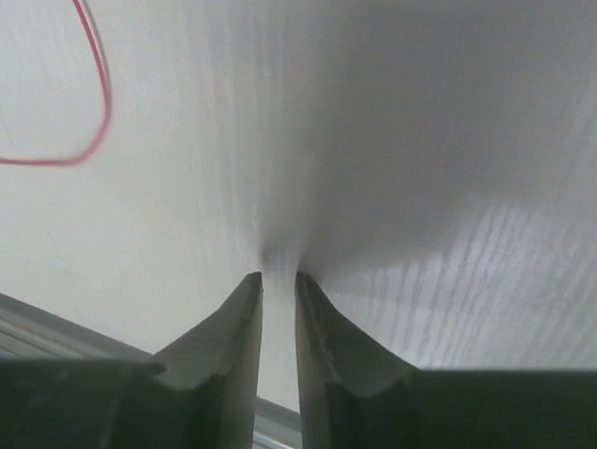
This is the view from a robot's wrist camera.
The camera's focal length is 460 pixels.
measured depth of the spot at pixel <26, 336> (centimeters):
29
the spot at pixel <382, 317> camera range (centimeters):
16
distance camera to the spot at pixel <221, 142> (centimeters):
14
